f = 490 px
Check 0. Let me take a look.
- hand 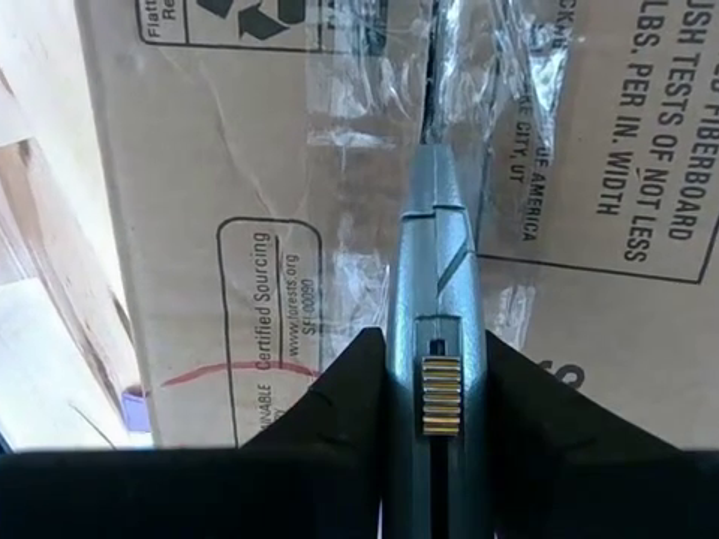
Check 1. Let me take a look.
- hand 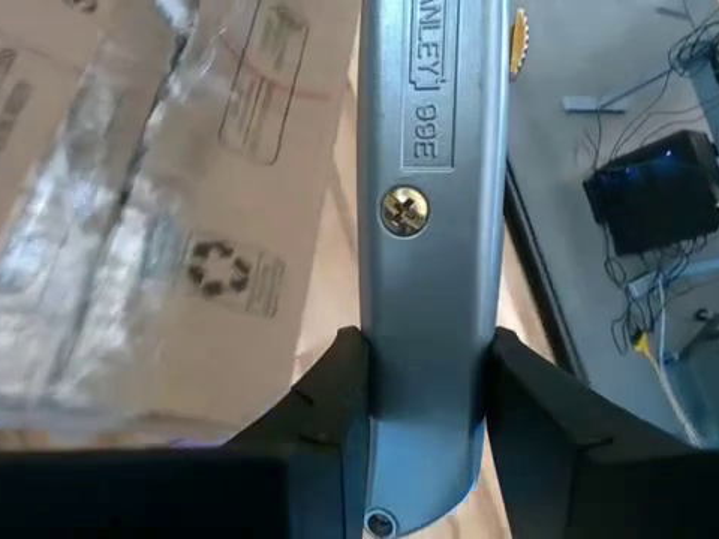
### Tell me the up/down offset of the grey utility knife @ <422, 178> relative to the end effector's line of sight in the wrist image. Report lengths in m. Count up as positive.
0.039

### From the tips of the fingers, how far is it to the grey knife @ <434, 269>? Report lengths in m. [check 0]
0.031

